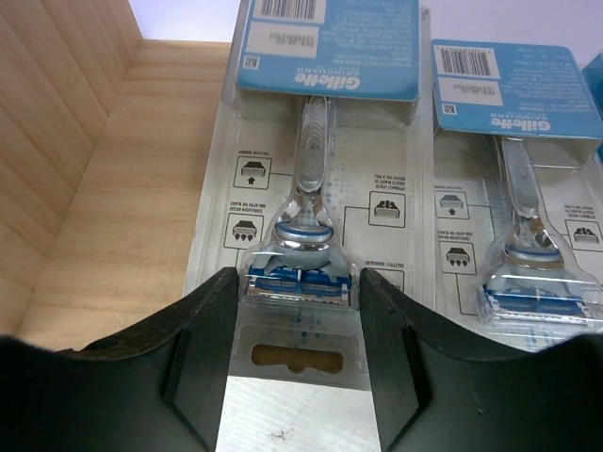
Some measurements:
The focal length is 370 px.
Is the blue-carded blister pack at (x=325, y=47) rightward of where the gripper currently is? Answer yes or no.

Yes

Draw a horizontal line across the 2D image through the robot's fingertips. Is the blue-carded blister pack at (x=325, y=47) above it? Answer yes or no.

Yes.

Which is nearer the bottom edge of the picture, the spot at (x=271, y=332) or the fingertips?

The spot at (x=271, y=332) is nearer the bottom of the picture than the fingertips.

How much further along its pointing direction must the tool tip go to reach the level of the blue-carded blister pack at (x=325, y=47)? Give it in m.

Around 0.086 m to go.

